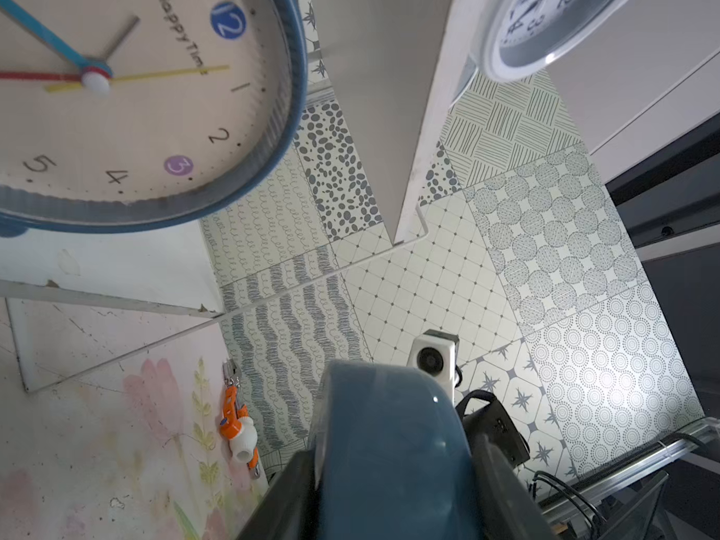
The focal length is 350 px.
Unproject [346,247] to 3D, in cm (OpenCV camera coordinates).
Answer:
(-2.8, -5.0, 82.8)

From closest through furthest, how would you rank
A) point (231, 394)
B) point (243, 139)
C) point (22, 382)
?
point (243, 139)
point (22, 382)
point (231, 394)

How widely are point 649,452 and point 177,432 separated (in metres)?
0.922

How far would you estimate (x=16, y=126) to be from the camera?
0.382 ft

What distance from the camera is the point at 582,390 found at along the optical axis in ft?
2.489

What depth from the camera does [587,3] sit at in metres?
0.130

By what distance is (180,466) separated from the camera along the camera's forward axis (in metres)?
0.465

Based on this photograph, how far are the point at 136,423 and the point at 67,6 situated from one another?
0.427 m

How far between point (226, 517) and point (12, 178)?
530 mm

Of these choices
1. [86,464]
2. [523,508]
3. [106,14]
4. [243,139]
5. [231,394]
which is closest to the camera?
[523,508]

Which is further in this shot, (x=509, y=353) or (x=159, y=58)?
(x=509, y=353)

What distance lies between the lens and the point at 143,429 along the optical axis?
1.395 ft

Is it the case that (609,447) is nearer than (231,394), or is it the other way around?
(231,394)

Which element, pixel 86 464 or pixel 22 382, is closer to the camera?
pixel 22 382

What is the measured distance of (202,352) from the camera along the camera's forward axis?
0.628 metres

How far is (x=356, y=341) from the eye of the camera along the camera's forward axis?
2.608 ft

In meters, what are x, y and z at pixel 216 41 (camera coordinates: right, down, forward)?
(-0.044, -0.067, 0.116)

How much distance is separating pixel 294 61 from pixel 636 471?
0.981 meters

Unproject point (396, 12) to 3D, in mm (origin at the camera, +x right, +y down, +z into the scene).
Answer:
(13, -85, 123)

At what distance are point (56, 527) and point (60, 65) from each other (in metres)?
0.342

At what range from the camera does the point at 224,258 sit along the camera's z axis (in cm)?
84.2

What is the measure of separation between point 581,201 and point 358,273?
1.855 feet

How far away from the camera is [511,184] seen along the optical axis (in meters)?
0.826
